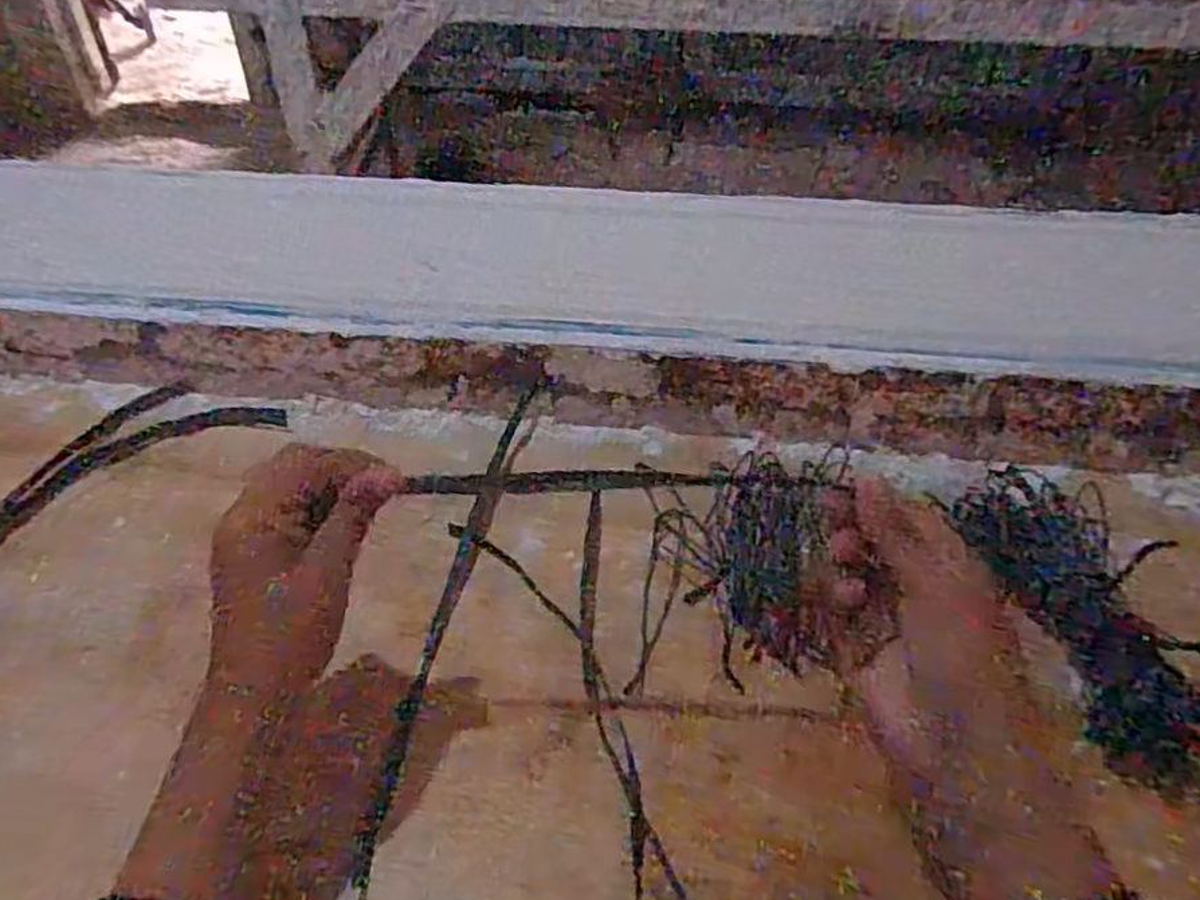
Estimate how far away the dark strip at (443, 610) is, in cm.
46.3
